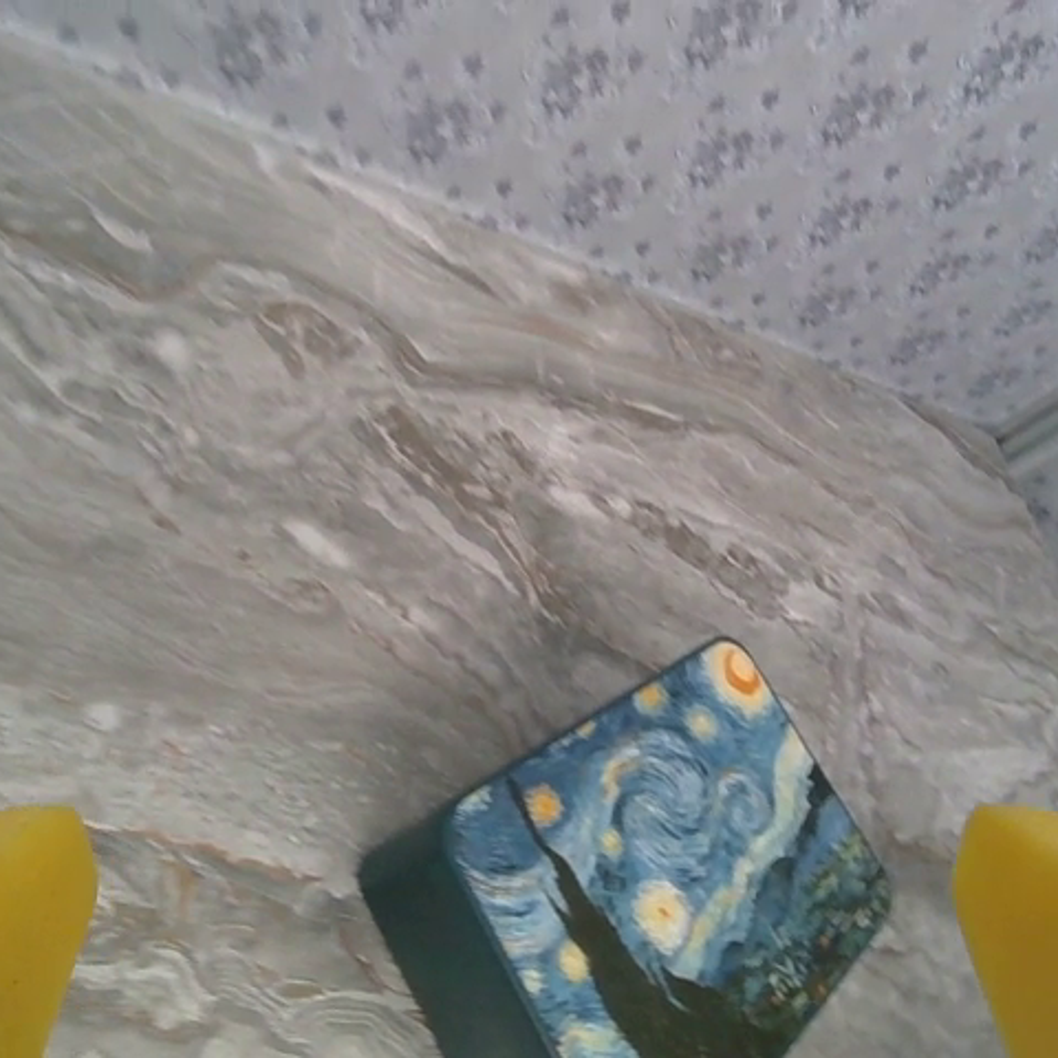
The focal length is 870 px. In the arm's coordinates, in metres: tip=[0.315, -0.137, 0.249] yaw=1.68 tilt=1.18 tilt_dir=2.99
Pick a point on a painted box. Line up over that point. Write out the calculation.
Painted box: at (662, 887)
Spot straight below the gripper: (84, 1052)
Gap right in the image ≈ 0.161 m
Gap up in the image ≈ 0.053 m
Image right, in the arm's axes = (cos(yaw), sin(yaw)) = (cos(1.68), sin(1.68)) = (-0.109, 0.994)
Image up, in the arm's axes = (-sin(yaw), cos(yaw)) = (-0.994, -0.109)
Move = gap right × image right + gap up × image up = 0.161 × (-0.109, 0.994) + 0.053 × (-0.994, -0.109) = (-0.070, 0.154) m
Goal = tip + move = (0.315, -0.137) + (-0.070, 0.154) = (0.245, 0.017) m
Length of the move = √((-0.070)² + 0.154²) = 0.169 m
Already lined up (within 0.02 m)? 0.169 ≥ 0.02, so no
